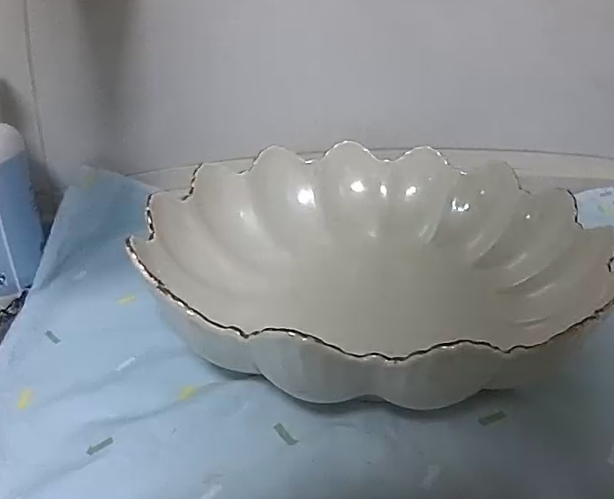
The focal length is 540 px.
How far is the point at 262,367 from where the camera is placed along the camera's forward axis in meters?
0.223

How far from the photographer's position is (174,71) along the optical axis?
0.400 metres

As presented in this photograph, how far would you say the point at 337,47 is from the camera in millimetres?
420

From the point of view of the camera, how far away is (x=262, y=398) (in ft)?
0.870

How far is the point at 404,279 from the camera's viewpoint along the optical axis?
0.366 metres

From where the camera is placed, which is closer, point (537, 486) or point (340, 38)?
point (537, 486)

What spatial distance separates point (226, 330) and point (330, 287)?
0.485 feet

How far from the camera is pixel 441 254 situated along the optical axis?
0.393 metres

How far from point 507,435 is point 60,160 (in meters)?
0.379

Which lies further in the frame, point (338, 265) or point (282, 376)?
point (338, 265)

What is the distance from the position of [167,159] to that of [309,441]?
0.909 ft

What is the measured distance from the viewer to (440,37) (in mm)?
431

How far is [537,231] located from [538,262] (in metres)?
0.027

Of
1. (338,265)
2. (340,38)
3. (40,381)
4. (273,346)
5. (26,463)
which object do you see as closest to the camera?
(273,346)

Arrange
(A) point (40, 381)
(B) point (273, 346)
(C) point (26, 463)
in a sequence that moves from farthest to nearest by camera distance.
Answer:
(A) point (40, 381) → (C) point (26, 463) → (B) point (273, 346)

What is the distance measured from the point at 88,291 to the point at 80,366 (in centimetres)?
9.0

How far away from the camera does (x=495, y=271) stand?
14.25 inches

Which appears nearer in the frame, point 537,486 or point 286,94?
point 537,486

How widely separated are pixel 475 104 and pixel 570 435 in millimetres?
324

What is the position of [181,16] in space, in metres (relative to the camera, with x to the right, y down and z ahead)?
(-0.096, -0.182, 0.382)

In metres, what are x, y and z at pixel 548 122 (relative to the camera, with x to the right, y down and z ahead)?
(0.228, -0.136, 0.487)

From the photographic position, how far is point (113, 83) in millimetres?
391

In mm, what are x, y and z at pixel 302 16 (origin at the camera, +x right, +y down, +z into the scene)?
(-7, -187, 403)
